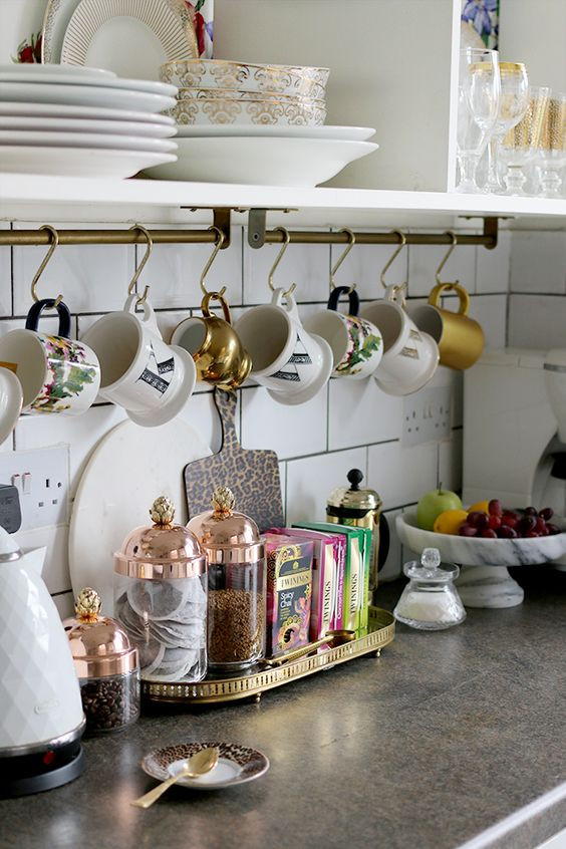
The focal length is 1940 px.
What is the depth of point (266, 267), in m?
2.33
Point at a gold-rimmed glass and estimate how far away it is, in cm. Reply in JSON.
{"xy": [506, 117], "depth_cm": 217.4}
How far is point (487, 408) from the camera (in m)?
2.67
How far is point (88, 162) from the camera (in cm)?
168.1
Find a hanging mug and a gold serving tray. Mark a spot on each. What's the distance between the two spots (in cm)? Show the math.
Hanging mug: at (140, 365), depth: about 201.8 cm
Gold serving tray: at (276, 673), depth: about 207.7 cm
Offset across the image: about 35.6 cm
Depth offset = 207.7 - 201.8 = 5.9 cm
Straight-line distance = sqrt(offset across the image^2 + depth offset^2) = sqrt(35.6^2 + 5.9^2) = 36.1 cm
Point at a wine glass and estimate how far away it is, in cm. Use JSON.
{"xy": [476, 110], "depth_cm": 214.3}
